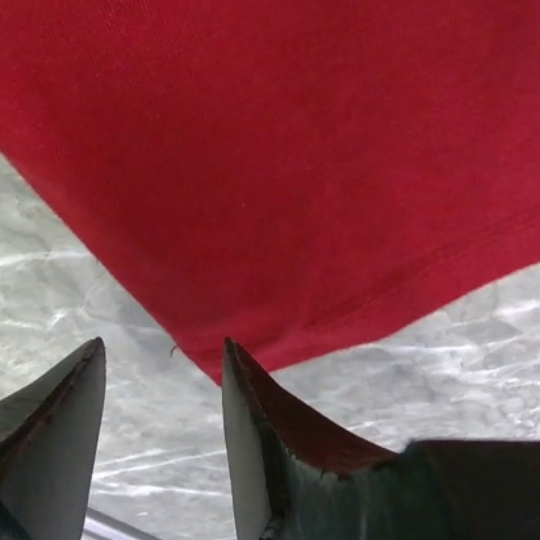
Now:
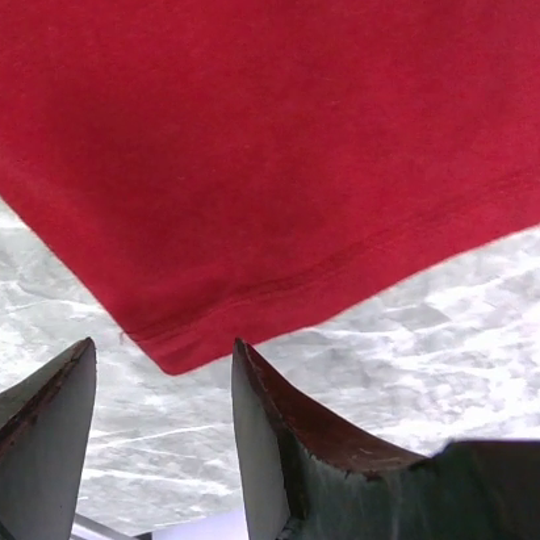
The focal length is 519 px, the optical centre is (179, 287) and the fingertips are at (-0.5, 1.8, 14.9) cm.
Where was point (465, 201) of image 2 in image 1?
[533, 214]
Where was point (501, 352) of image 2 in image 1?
out of view
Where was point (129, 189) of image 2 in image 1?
[191, 217]
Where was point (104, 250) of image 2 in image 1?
[164, 275]
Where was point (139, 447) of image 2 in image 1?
[199, 464]
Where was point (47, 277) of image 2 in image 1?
[113, 303]
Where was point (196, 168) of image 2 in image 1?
[257, 193]
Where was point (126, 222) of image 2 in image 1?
[188, 249]
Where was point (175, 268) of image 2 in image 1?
[235, 291]
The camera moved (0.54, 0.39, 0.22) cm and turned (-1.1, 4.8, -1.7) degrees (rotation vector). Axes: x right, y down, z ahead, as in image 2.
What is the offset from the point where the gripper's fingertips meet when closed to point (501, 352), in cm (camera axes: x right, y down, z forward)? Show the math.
In image 1: out of view, so can't triangulate
Depth by eye ≈ 21.7 cm
Right of the camera = (x - centre x) × depth / focal length = (501 - 179) × 21.7 / 519 = 13.5 cm
Down from the camera = (y - centre y) × depth / focal length = (352 - 287) × 21.7 / 519 = 2.7 cm
Offset = (right, down, depth) - fingertips = (13.5, 2.7, 21.7) - (-0.5, 1.8, 14.9) = (14.0, 0.9, 6.8) cm
Would closing now pinch that exact spot? no
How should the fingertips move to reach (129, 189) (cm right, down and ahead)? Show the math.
In image 1: (191, 217)
Lens distortion: small
Without the rotation = (191, 217) rotated by (1.1, -4.8, 1.7) degrees = (150, 206)
Shift in x = 150 - 129 = 21 px
Pixels from centre = 150 - 179 = -29 px
Depth = (focal length × move right - pixels from centre × move ahead) / shift = (519 × 0.54 - (-29) × 0.22) / 21 = (280.26 - (-6.38)) / 21 = 286.64 / 21 = 13.6 cm
Right of the camera = (x - centre x) × depth / focal length = (129 - 179) × 13.6 / 519 = -1.3 cm
Down from the camera = (y - centre y) × depth / focal length = (189 - 287) × 13.6 / 519 = -2.6 cm
Offset = (right, down, depth) - fingertips = (-1.3, -2.6, 13.6) - (-0.5, 1.8, 14.9) = (-0.8, -4.4, -1.3) cm
Would closing now pinch that exact spot? no
